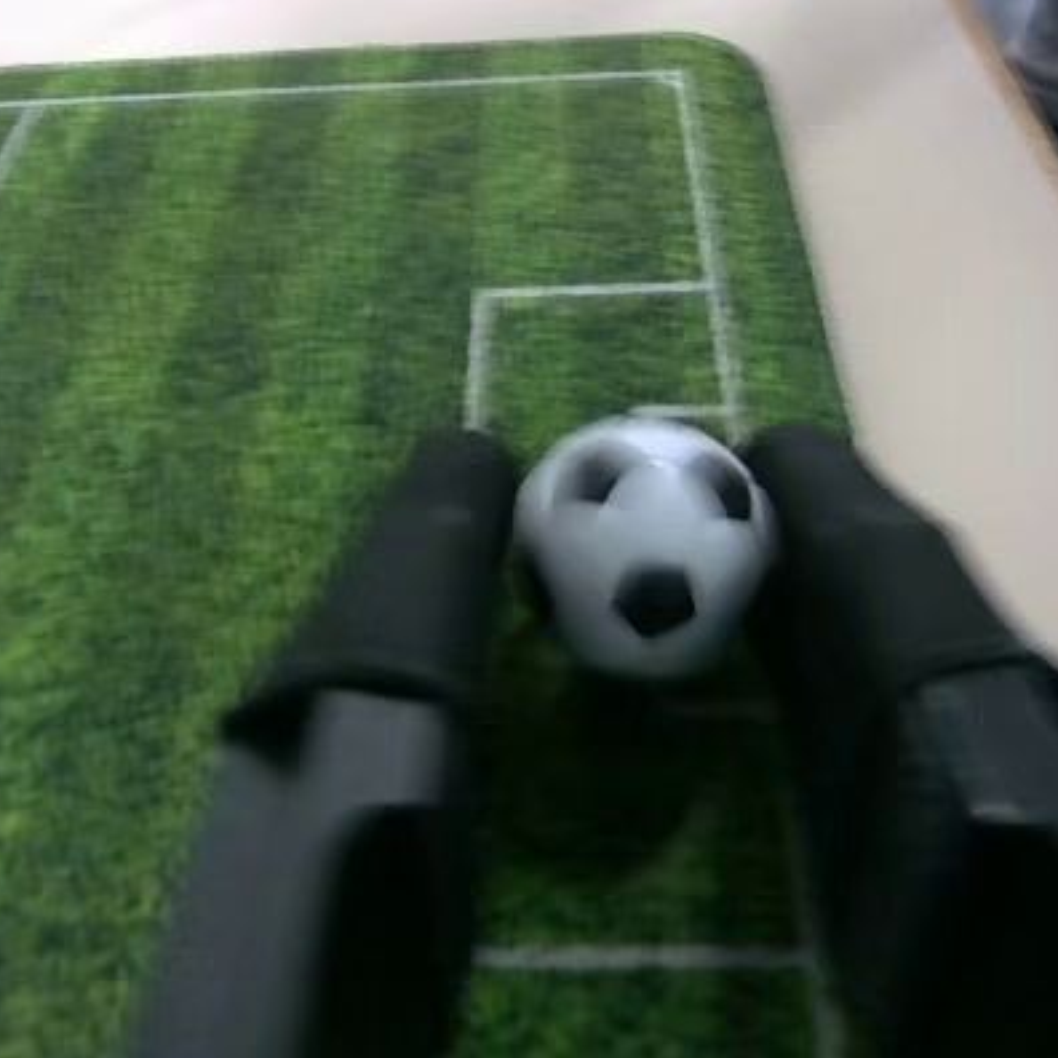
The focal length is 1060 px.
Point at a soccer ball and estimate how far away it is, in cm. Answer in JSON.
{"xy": [642, 541], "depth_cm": 8.3}
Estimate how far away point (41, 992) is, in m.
0.09
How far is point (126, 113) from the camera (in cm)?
17.9
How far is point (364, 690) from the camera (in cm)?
6.4
